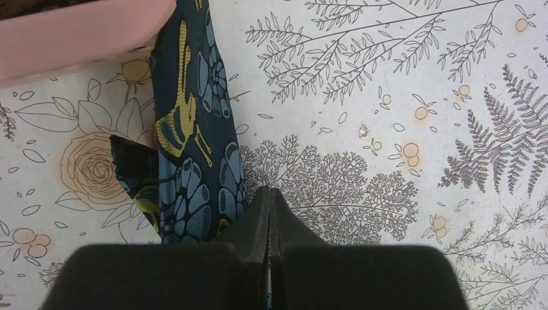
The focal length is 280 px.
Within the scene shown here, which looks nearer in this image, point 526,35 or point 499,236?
point 526,35

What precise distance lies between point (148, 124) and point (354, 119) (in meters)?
0.115

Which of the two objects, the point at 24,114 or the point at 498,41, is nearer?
the point at 24,114

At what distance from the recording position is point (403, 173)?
179 millimetres

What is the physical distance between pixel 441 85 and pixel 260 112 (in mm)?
116

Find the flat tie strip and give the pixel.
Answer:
(193, 161)

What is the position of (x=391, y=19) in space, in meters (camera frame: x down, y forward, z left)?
(-0.080, 0.158, -0.067)

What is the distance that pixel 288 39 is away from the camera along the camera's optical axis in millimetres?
149

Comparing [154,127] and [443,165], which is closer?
[154,127]

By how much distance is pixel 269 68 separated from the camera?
14.9 cm

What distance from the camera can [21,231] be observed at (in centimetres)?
13.8

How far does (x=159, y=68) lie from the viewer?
7.9cm

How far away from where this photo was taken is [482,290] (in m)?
0.214

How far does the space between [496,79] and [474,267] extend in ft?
0.448

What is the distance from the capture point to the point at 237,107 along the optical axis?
0.490 ft

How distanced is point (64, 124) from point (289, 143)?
0.114 metres

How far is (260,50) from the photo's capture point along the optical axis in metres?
0.147

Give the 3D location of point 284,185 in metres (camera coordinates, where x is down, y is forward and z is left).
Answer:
(0.016, 0.163, -0.005)
